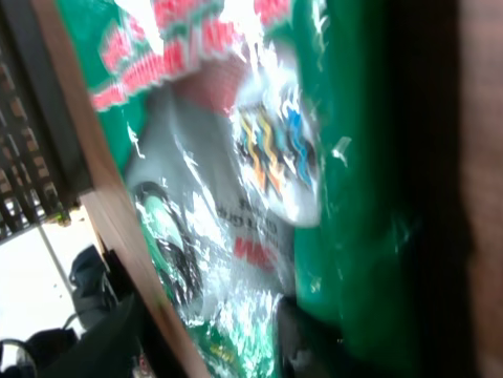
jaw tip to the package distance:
6.1 centimeters
